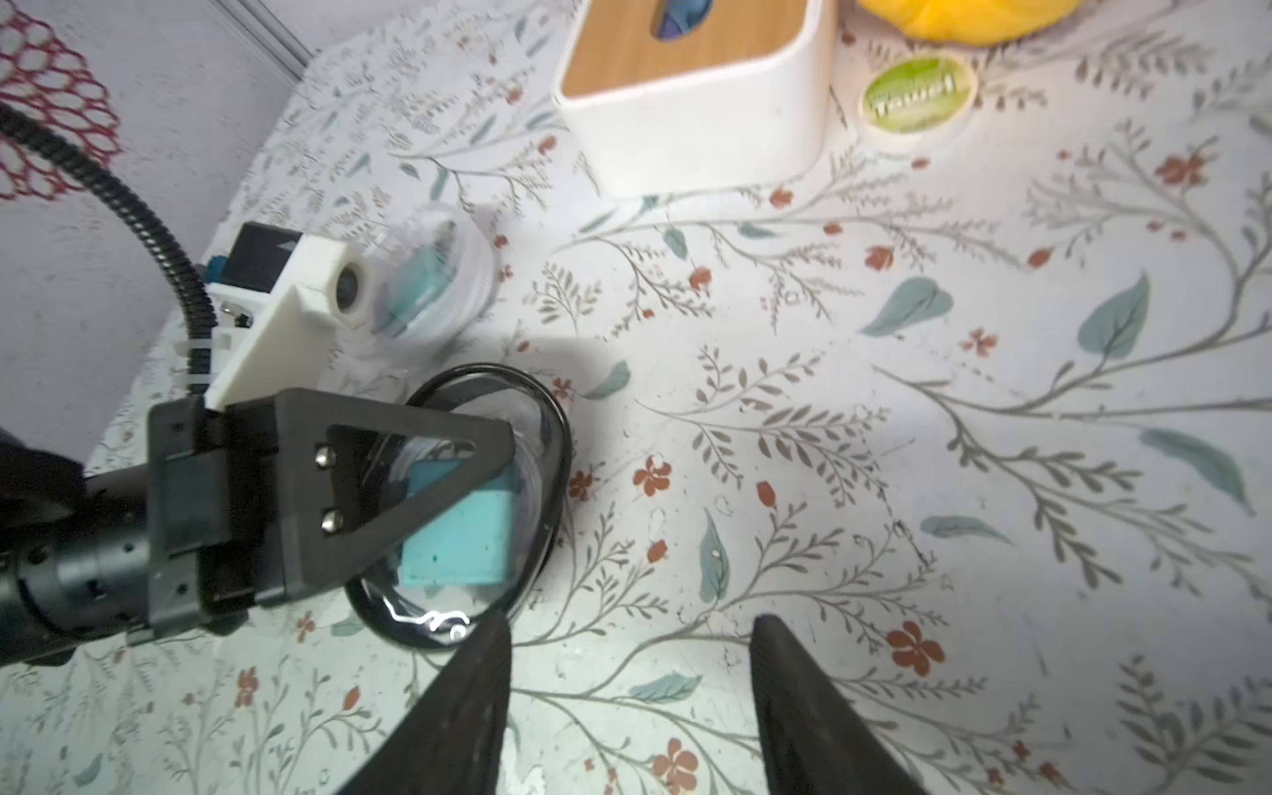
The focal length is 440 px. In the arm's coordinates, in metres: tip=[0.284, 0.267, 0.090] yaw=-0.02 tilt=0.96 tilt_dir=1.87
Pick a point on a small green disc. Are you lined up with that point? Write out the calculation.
Small green disc: at (920, 92)
Where the gripper would land if lowered vertically: (725, 629)
Gap right in the image ≈ 0.107 m
Gap up in the image ≈ 0.202 m
Image right, in the arm's axes = (cos(yaw), sin(yaw)) = (cos(-0.02), sin(-0.02)) = (1.000, -0.020)
Image up, in the arm's axes = (-sin(yaw), cos(yaw)) = (0.020, 1.000)
Move = gap right × image right + gap up × image up = 0.107 × (1.000, -0.020) + 0.202 × (0.020, 1.000) = (0.111, 0.200) m
New position = tip + move = (0.284, 0.267) + (0.111, 0.200) = (0.395, 0.467) m
Length of the move = √(0.111² + 0.200²) = 0.229 m
Lined up (within 0.02 m)? 0.229 ≥ 0.02, so no
